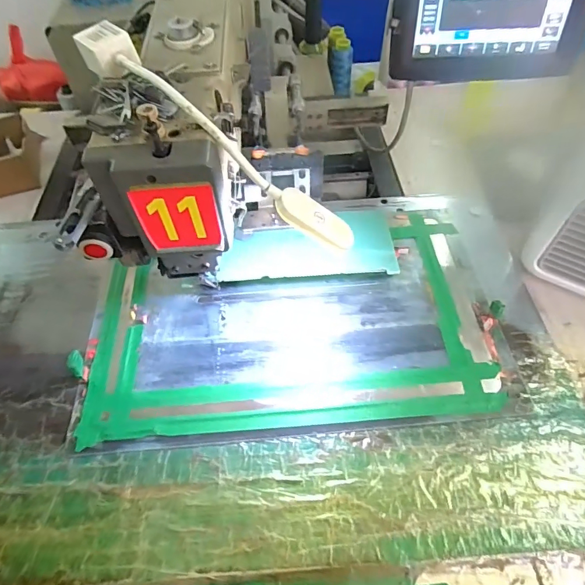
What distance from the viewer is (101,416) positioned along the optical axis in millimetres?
449

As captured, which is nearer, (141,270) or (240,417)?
(240,417)

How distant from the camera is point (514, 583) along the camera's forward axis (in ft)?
1.197

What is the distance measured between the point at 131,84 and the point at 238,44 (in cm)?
20.2

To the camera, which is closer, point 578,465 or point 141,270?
point 578,465

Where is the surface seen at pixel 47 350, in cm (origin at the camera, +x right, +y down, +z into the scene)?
(-29.1, 6.9, 50.4)

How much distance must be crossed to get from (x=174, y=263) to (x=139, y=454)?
0.639ft

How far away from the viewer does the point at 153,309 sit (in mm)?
523

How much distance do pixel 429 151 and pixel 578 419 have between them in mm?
482

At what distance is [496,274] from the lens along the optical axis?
1.785 feet

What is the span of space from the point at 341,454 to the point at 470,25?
474mm

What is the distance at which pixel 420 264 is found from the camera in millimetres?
555

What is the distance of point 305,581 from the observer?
1.206 ft

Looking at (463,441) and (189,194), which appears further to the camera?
(463,441)

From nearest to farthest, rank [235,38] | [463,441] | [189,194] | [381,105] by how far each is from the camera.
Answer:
[189,194] < [463,441] < [235,38] < [381,105]

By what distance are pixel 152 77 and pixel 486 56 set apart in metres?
0.366

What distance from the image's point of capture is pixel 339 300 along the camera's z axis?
52.3 centimetres

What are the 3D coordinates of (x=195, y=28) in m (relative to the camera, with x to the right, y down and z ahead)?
(-0.098, -0.267, 0.429)

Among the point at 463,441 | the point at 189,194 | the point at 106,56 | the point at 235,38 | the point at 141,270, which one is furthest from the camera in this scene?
the point at 141,270

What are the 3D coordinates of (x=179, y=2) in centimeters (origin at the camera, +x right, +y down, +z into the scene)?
(-13.2, -33.9, 49.6)

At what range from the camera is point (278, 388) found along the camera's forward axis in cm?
46.5

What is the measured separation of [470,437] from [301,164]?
14.27 inches

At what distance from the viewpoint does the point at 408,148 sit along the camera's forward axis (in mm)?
726
